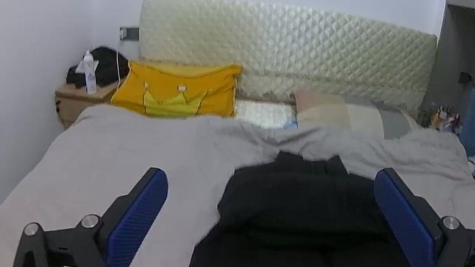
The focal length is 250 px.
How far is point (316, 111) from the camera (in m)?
1.087
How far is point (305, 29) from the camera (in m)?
1.220
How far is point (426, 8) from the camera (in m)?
1.236
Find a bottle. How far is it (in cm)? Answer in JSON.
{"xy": [89, 67], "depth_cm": 96.3}
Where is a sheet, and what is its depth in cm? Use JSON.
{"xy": [98, 159], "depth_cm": 63.6}
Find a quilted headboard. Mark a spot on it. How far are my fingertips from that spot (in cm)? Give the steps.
Where the fingertips would meet: at (269, 162), depth ≈ 13.1 cm
Quilted headboard: at (287, 48), depth ≈ 124.8 cm
Forward = object depth - fingertip depth = 124.8 - 13.1 = 111.7 cm
Right of the fingertips ≈ 9.2 cm
Down from the fingertips ≈ -28.7 cm
Straight-line distance = √(forward² + right² + down²) = √(111.7² + 9.2² + (-28.7)²) = 115.7 cm
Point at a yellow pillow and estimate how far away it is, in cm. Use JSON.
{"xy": [163, 88], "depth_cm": 107.5}
